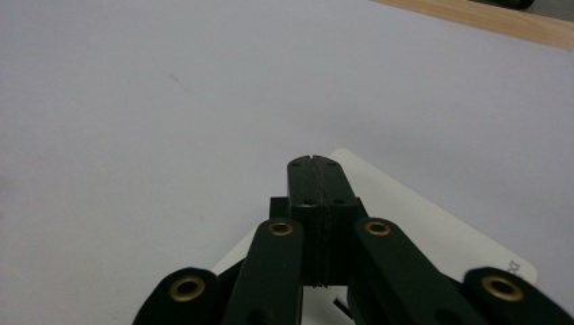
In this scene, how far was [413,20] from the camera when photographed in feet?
0.805

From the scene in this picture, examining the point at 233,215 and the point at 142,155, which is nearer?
the point at 233,215

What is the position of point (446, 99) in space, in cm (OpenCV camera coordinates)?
(10.1, -4.0, 18.6)

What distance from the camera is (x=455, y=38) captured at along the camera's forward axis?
0.227 meters

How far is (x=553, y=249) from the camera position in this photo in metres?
0.127

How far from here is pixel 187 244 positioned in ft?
0.433

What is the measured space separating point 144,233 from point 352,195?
103 millimetres

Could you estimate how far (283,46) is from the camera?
0.227 m

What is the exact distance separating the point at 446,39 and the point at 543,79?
2.74 inches

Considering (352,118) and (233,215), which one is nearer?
(233,215)

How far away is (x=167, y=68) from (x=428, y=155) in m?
0.185

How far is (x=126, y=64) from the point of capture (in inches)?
8.61

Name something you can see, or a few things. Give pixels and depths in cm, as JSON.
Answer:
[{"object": "white power strip", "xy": [435, 224], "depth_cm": 11.0}, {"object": "pale bench", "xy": [168, 102], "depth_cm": 19.1}]

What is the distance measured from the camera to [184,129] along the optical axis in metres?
0.176

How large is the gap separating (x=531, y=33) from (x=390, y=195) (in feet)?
0.872

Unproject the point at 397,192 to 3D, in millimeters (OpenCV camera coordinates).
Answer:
(45, 12, 119)

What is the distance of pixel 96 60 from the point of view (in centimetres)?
22.3
